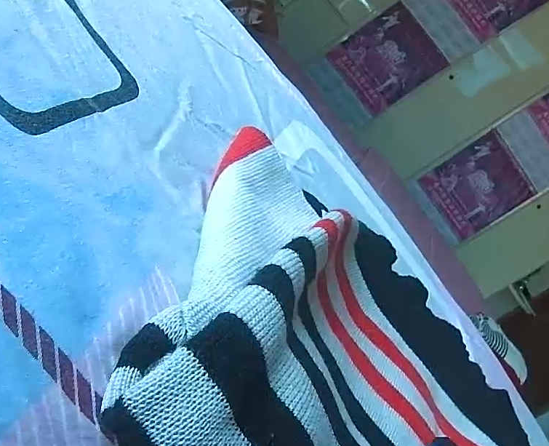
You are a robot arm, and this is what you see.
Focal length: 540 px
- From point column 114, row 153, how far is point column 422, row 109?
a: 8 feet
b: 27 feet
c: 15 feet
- a
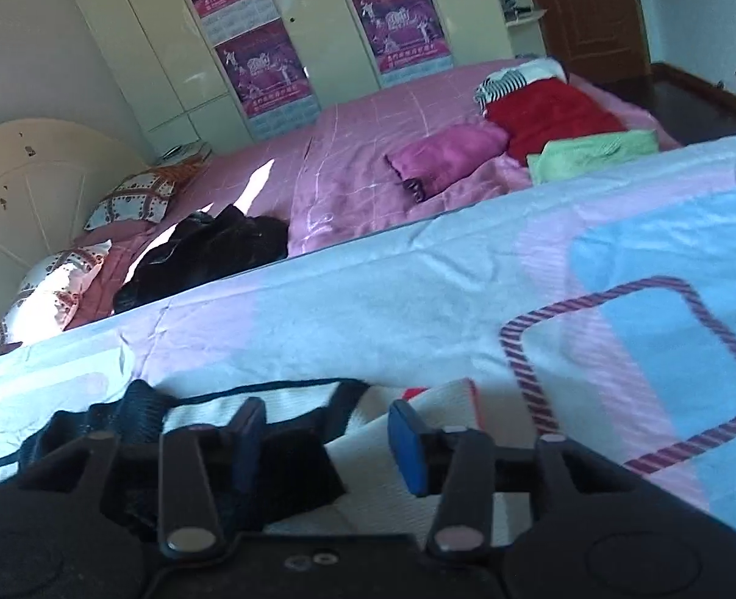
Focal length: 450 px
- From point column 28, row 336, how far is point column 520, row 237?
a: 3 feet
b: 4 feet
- b
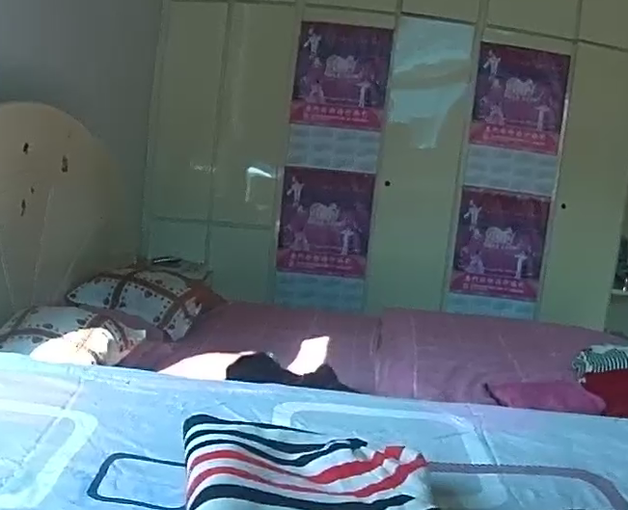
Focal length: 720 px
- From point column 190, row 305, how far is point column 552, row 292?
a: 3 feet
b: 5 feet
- b
